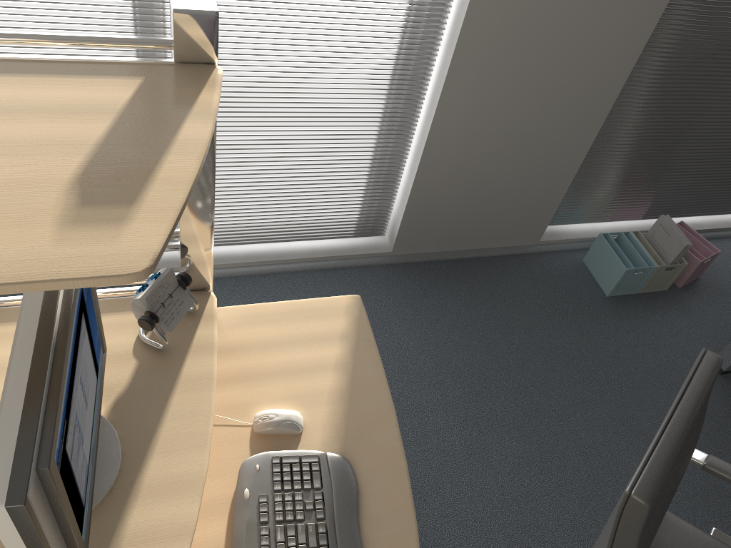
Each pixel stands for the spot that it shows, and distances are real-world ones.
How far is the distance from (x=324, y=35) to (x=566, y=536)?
74.6 inches

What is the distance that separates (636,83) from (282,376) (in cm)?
203

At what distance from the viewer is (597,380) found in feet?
8.86

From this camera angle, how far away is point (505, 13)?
216cm

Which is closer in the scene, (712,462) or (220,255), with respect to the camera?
(712,462)

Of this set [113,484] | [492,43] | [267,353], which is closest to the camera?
[113,484]

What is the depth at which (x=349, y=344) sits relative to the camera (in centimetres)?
166

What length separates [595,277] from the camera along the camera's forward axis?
3.15 m

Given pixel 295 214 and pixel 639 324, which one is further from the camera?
pixel 639 324

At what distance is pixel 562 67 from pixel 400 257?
107cm

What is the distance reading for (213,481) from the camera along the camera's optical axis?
1344mm

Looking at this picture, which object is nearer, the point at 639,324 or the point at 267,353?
the point at 267,353

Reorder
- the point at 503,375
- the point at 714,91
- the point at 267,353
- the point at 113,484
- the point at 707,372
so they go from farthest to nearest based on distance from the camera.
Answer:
the point at 714,91
the point at 503,375
the point at 267,353
the point at 707,372
the point at 113,484

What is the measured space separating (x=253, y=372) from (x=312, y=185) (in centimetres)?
120

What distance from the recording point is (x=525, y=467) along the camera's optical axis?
7.70 ft

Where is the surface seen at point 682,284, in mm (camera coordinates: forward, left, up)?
(3205, -1603, -52)

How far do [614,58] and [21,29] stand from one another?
205 centimetres

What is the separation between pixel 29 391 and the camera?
79 cm

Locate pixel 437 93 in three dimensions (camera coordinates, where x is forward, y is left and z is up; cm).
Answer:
(235, -27, 67)

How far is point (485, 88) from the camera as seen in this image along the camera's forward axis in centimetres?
237

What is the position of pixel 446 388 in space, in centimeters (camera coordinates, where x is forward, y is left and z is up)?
(252, -32, -46)

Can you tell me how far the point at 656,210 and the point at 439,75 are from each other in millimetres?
1703

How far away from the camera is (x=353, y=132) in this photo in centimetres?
244
